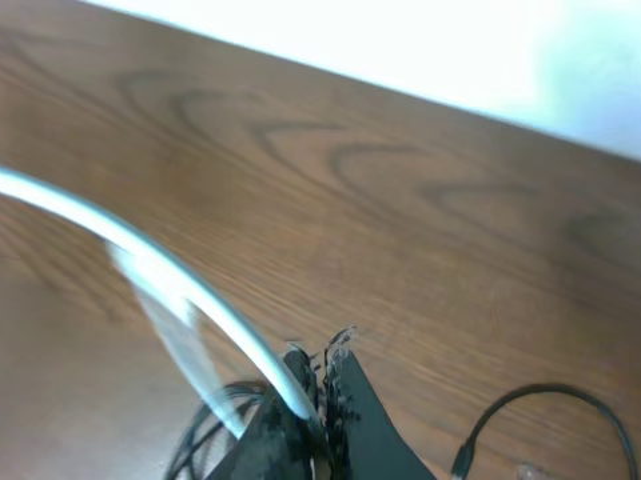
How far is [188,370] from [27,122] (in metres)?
0.376

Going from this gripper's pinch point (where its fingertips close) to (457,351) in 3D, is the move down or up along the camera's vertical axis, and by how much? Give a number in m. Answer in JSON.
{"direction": "down", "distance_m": 0.060}

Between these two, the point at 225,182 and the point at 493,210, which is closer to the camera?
the point at 493,210

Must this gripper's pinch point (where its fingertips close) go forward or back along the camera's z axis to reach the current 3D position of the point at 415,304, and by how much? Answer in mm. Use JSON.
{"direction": "forward", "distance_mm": 291}

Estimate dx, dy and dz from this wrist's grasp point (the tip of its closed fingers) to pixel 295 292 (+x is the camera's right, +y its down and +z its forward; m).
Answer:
(-0.022, 0.014, 0.309)

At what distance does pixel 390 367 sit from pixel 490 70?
0.911 feet

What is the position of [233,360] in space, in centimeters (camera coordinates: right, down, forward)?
(-7.9, 10.9, 39.0)

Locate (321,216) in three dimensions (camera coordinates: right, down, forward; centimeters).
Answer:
(0.1, -2.3, 42.6)

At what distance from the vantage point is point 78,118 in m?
0.510

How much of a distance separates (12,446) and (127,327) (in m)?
0.144

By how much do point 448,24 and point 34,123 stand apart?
1.580 ft

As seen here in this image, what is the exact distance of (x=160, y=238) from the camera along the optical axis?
44.2 cm

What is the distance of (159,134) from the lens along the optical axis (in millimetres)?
486

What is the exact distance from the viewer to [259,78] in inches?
19.42

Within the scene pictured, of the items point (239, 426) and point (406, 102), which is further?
point (406, 102)

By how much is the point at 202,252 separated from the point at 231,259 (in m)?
0.032

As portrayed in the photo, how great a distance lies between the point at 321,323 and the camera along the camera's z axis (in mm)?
391

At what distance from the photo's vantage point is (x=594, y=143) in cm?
41.3

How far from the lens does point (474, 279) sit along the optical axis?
38.6 cm

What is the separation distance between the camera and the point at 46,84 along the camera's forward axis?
21.11 inches

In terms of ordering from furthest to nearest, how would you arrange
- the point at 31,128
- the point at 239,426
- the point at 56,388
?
the point at 31,128, the point at 56,388, the point at 239,426

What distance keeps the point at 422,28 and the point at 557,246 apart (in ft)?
0.742

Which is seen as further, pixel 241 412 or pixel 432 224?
pixel 432 224

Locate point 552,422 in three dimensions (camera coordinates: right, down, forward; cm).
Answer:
(18.2, 14.4, 34.1)

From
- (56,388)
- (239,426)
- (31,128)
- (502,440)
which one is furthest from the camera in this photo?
(31,128)

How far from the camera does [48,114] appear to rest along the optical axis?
518mm

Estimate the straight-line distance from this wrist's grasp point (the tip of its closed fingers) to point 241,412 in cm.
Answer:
30.9
